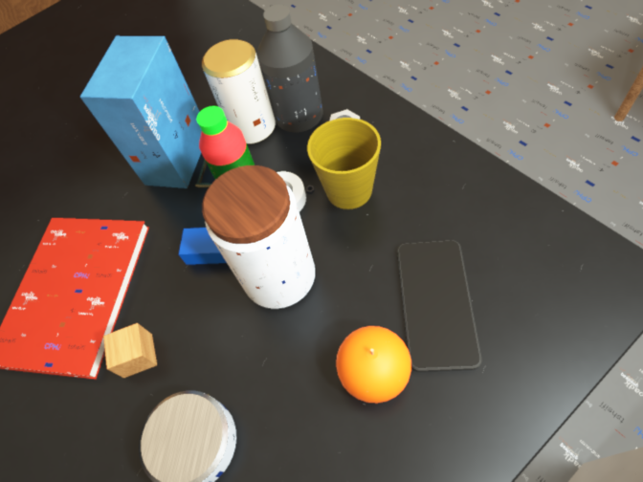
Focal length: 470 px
The surface at (80, 122) is at a depth of 28 inches.
The depth of the can at pixel (239, 88) is 22 inches.
The camera sees the box at pixel (146, 110) at a depth of 20 inches.
From the viewpoint of this photo, the bottle at pixel (289, 72) is 22 inches away.
Measured in 3D, the distance from the bottle at pixel (289, 72) to the phone at pixel (437, 307) is 13 inches.
The surface at (191, 57) appears at a camera distance of 30 inches.
Between the surface at (400, 343) and the surface at (155, 94), the one that lies farther from the camera is the surface at (155, 94).
The phone at pixel (437, 307) lies at roughly 19 inches from the camera.
